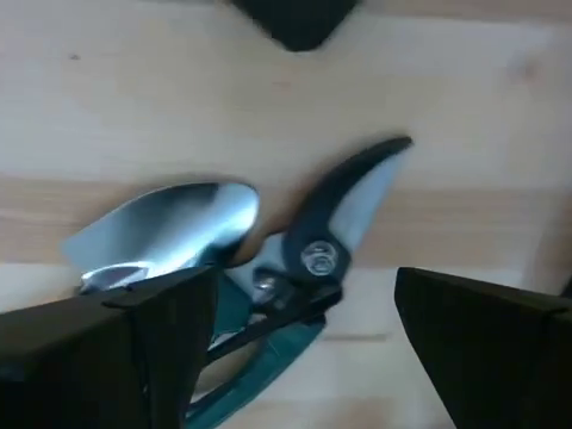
### How far off is the small black block located at (296, 18) from whoever took this picture?
4.1 in

### How far from the dark-handled pruning shears located at (306, 262) is the small black block located at (296, 18)?
3.1 in

### I want to know how far the dark-handled pruning shears located at (306, 262) is from the camera.
5.5 in

### Give me the range from the camera to point (353, 64).
4.5 in

### How far away does point (117, 215) sit from the point where this was shot?
5.2 in

### Point (277, 129): less than 10 in from camera?
yep

### Camera distance of point (134, 162)?
5.0 in

### does point (379, 58) sit further than 2 in away from the lens
yep

